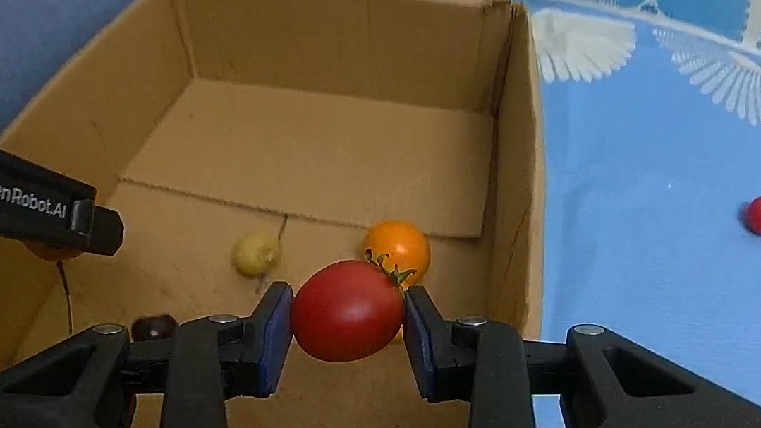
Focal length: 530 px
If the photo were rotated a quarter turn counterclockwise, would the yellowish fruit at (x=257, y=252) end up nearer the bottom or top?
Bottom.
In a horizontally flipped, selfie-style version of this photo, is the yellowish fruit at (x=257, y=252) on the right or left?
Right.
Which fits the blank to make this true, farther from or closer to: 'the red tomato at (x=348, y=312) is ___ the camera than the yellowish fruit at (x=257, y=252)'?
Closer to.
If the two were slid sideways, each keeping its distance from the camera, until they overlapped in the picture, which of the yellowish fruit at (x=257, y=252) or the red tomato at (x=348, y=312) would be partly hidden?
The yellowish fruit.
